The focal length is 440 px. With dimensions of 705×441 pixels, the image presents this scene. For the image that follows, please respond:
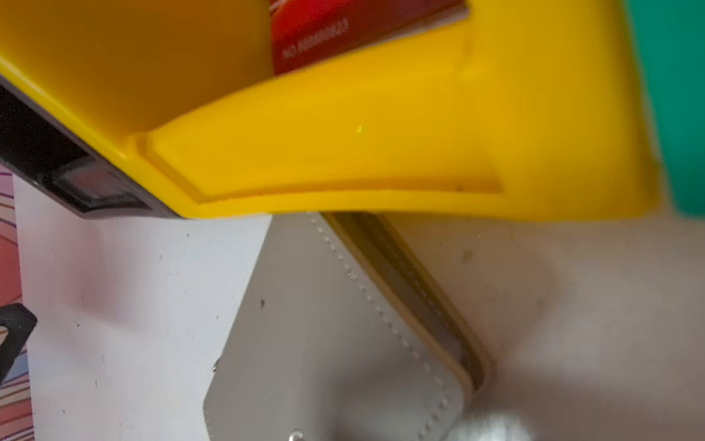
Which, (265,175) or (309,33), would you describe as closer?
(265,175)

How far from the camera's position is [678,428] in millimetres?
71

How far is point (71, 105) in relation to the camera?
10.4cm

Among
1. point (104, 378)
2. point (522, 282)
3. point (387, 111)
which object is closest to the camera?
point (387, 111)

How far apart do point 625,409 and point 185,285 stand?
191mm

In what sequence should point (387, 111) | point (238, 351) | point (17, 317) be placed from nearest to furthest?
point (387, 111)
point (238, 351)
point (17, 317)

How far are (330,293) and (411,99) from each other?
56 mm

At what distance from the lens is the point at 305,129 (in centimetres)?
7.5

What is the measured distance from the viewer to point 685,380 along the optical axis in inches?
2.75

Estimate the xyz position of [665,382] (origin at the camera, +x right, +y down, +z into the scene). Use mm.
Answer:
(55, 27, 72)

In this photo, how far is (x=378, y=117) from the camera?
2.48 inches

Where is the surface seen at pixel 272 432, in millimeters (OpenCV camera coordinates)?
(-22, 56, 125)

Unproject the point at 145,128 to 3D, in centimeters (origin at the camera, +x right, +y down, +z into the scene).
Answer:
(-4.9, -2.1, 11.1)

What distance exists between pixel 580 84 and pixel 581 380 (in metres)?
0.07

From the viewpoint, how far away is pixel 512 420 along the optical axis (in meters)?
0.09

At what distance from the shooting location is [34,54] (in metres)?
0.10

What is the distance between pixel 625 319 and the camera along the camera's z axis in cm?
7.6

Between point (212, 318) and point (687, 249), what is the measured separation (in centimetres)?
17.7

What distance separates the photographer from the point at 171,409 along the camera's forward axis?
238 millimetres

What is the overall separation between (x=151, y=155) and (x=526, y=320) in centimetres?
9.4

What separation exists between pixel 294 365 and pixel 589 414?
0.07 meters

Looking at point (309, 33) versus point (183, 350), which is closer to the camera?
point (309, 33)

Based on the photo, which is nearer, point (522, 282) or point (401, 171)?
point (401, 171)
